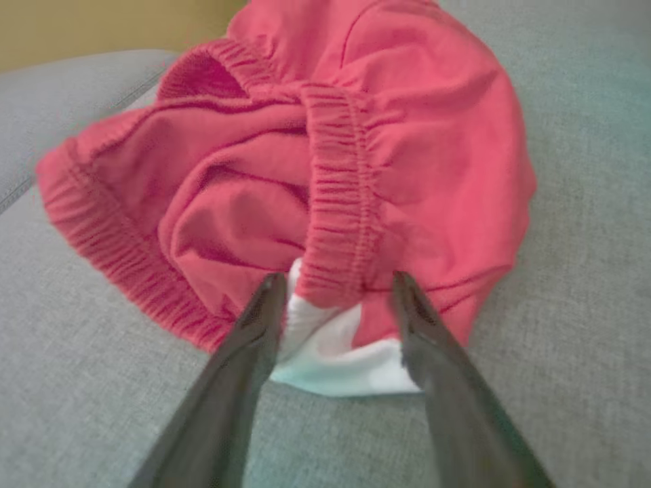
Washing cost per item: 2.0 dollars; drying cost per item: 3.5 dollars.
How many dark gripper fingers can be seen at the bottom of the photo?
There are two dark gripper fingers.
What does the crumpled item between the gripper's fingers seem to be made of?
It seems to be made of soft, stretchy fabric.
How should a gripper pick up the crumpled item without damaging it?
Pinch a thick fold gently and lift it slowly so the fabric doesn't snag or stretch.
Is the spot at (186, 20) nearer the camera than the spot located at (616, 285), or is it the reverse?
spot located at (616, 285)
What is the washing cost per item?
2.0 dollars
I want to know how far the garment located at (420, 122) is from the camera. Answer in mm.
103
